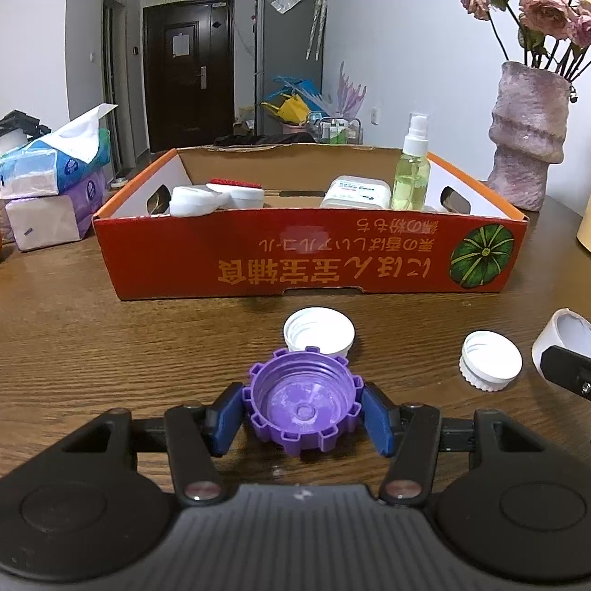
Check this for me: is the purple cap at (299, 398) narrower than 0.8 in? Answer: No
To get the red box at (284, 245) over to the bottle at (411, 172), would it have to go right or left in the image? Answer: Right
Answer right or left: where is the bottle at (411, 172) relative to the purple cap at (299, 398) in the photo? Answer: Right
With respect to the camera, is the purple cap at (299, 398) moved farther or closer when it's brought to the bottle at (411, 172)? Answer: Farther
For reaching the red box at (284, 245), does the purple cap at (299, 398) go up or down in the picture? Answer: Up
